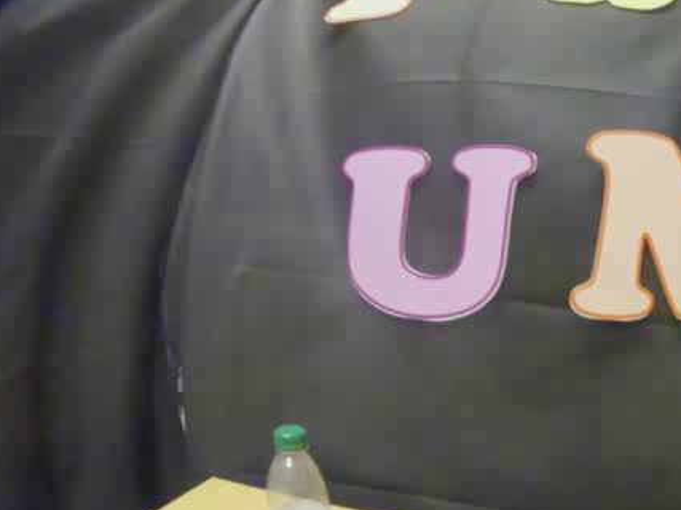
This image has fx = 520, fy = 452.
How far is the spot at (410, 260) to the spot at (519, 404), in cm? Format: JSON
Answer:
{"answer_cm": 31.6}
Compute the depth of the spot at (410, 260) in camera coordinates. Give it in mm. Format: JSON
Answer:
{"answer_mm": 851}
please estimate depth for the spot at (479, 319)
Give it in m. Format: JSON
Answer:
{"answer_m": 0.788}
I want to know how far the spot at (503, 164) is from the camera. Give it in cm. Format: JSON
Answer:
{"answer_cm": 79.0}
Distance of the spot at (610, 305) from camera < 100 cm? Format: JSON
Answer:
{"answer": true}
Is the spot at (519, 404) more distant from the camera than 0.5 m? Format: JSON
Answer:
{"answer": true}
